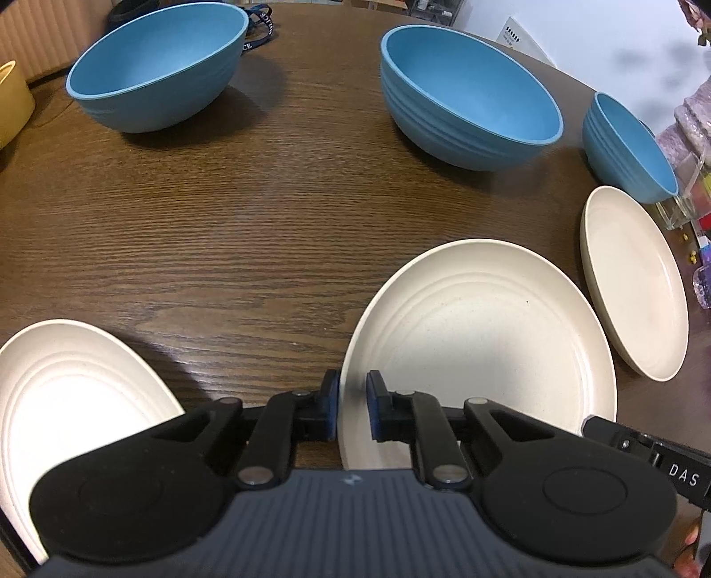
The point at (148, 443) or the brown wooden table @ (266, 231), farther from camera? That would be the brown wooden table @ (266, 231).
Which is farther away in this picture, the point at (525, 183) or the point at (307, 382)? The point at (525, 183) sits farther back.
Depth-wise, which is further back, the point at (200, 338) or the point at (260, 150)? The point at (260, 150).
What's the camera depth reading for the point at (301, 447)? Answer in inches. Roughly 6.3 inches.
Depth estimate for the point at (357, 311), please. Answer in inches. I'd estimate 7.6 inches.
